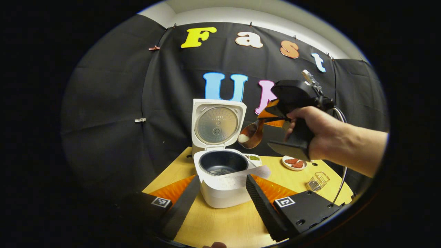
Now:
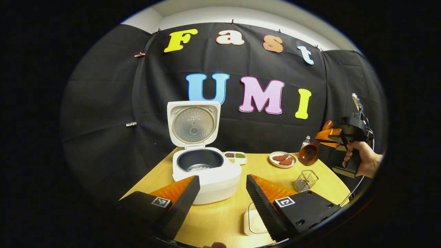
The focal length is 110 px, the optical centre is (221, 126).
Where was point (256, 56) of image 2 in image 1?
[274, 60]
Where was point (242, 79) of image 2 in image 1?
[260, 82]
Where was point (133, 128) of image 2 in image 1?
[142, 125]
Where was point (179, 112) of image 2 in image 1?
[205, 110]
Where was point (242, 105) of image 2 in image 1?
[258, 108]
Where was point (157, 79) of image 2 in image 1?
[171, 74]
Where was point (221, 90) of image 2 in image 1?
[239, 91]
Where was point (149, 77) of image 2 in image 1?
[162, 72]
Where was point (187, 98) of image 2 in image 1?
[204, 97]
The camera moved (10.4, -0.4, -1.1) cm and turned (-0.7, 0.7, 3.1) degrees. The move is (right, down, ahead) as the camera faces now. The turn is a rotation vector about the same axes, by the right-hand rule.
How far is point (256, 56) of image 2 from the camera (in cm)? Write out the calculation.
In image 1: (274, 60)
Lens distortion: too large to triangulate
Depth by eye ≈ 66.1 cm
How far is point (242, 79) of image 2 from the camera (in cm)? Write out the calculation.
In image 1: (260, 82)
Lens distortion: too large to triangulate
Depth by eye ≈ 72.3 cm
